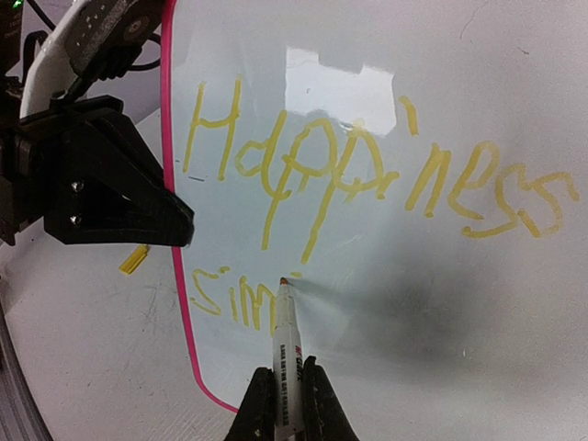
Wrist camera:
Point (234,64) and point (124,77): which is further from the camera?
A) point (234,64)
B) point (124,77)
B)
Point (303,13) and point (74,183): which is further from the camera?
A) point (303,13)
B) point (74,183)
B)
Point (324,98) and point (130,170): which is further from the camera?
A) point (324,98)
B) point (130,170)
B)
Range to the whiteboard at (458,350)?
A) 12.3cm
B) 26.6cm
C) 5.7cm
A)
